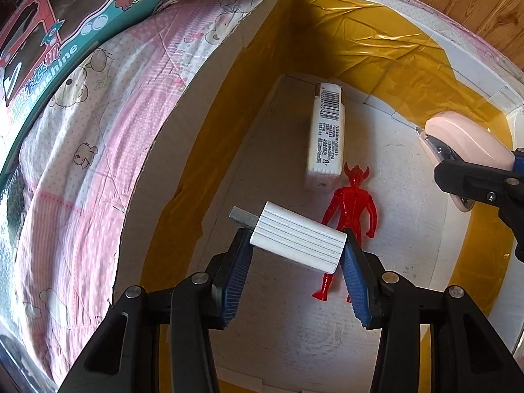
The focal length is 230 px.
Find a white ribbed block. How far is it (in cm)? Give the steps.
Location: (283, 232)
Endpoints: (258, 222), (340, 256)
Span in pixels = √((340 - 258)² + (256 - 222)²) = 89 px
Actual span ≈ 4.1 cm
Depth = focal length · actual span / span in pixels = 230 · 4.1 / 89 = 10.6 cm
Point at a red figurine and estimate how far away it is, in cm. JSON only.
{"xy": [352, 200], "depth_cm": 18.8}
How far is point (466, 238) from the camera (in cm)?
16.5
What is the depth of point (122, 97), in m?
0.208
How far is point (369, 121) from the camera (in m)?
0.228
